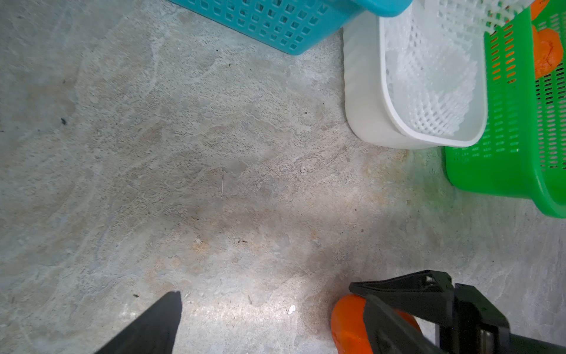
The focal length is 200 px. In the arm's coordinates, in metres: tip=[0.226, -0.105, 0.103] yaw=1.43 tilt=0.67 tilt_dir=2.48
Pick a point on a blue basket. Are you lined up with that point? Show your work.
Blue basket: pixel (289, 25)
Where the gripper would land if it went straight down: (238, 255)
Offset right in the image ≈ 0.033 m
Offset up in the image ≈ 0.183 m
Image right, in the arm's axes = (cos(yaw), sin(yaw)) = (cos(1.43), sin(1.43)) = (0.140, 0.990)
Image up, in the arm's axes = (-sin(yaw), cos(yaw)) = (-0.990, 0.140)
Move = offset right × image right + offset up × image up = 0.033 × (0.140, 0.990) + 0.183 × (-0.990, 0.140) = (-0.177, 0.058) m
Goal = tip + move = (0.226, -0.105) + (-0.177, 0.058) = (0.049, -0.047) m
Length of the move = √((-0.177)² + 0.058²) = 0.186 m
Lined up (within 0.02 m)? 0.186 ≥ 0.02, so no
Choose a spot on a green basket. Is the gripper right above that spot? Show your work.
Green basket: pixel (492, 167)
Where the gripper would land if it went straight down: (238, 255)
Offset right in the image ≈ 0.291 m
Offset up in the image ≈ 0.083 m
Image right, in the arm's axes = (cos(yaw), sin(yaw)) = (cos(1.43), sin(1.43)) = (0.140, 0.990)
Image up, in the arm's axes = (-sin(yaw), cos(yaw)) = (-0.990, 0.140)
Move = offset right × image right + offset up × image up = 0.291 × (0.140, 0.990) + 0.083 × (-0.990, 0.140) = (-0.041, 0.300) m
Goal = tip + move = (0.226, -0.105) + (-0.041, 0.300) = (0.185, 0.195) m
Length of the move = √((-0.041)² + 0.300²) = 0.303 m
Lined up (within 0.02 m)? 0.303 ≥ 0.02, so no
